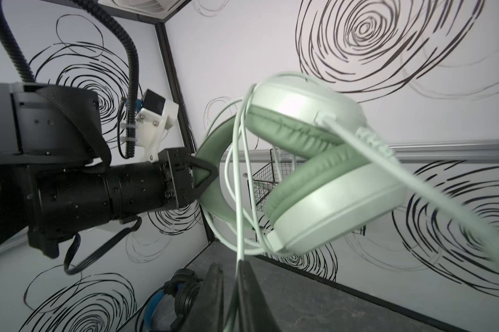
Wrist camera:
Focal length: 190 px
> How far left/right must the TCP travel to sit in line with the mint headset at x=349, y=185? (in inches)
3.0 in to the right, roughly.
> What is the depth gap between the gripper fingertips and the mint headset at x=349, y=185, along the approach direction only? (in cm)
Still 3.5 cm.
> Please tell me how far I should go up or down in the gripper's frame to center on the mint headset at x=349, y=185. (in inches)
Shift 0.9 in up.
